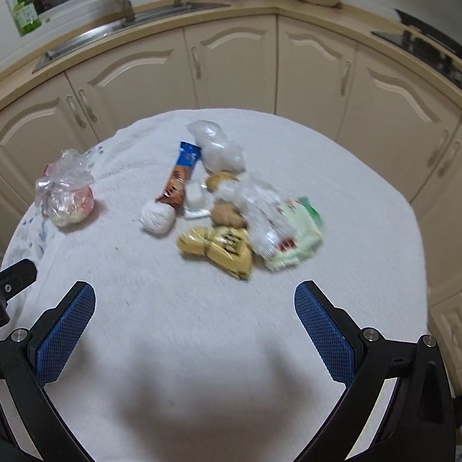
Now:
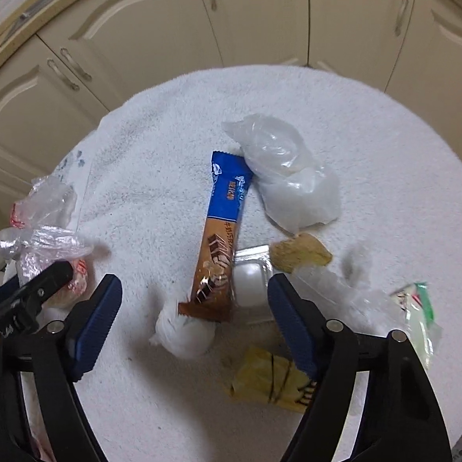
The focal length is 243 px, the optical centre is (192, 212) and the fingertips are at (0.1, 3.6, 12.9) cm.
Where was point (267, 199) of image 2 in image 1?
[204, 154]
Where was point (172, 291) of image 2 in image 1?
[151, 199]
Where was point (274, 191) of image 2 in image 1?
[207, 148]
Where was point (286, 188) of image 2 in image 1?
[212, 146]
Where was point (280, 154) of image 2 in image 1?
[209, 133]
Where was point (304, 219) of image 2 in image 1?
[222, 162]
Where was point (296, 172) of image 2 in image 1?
[216, 139]
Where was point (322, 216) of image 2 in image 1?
[231, 160]
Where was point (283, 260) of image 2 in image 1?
[212, 181]
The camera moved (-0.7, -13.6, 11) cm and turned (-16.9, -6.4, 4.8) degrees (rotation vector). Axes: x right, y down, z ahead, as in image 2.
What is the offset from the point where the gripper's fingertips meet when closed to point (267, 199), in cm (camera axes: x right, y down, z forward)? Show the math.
Same point in image 1: (204, 154)
Lens distortion: small
Without the rotation = (204, 154) rotated by (16.9, 6.4, -4.8) degrees = (226, 66)
Parallax in y = 66 - 199 = -133 px
Pixels from centre = 66 - 212 = -146 px
Depth = (focal length × move down - pixels from centre × move ahead) / parallax = (243 × (-13.6) - (-146) × 11) / (-133) = (-3304.8 - (-1606)) / (-133) = -1698.8 / (-133) = 12.8 cm
Right of the camera ≈ 4.1 cm
Down from the camera ≈ -0.7 cm
From the fingertips = (right, down, depth) - fingertips = (4.1, -0.7, 12.8) - (0.1, 3.6, 12.9) = (4.0, -4.3, -0.1) cm
Would the fingertips close on that exact spot? no
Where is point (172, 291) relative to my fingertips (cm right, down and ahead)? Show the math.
Same point in image 1: (151, 199)
Lens distortion: small
Without the rotation = (151, 199) rotated by (16.9, 6.4, -4.8) degrees = (173, 127)
Parallax in y = 127 - 291 = -164 px
Pixels from centre = 127 - 212 = -85 px
Depth = (focal length × move down - pixels from centre × move ahead) / parallax = (243 × (-13.6) - (-85) × 11) / (-164) = (-3304.8 - (-935)) / (-164) = -2369.8 / (-164) = 14.5 cm
Right of the camera ≈ -1.2 cm
Down from the camera ≈ 4.9 cm
From the fingertips = (right, down, depth) - fingertips = (-1.2, 4.9, 14.5) - (0.1, 3.6, 12.9) = (-1.3, 1.3, 1.6) cm
Would the fingertips close on that exact spot? maybe
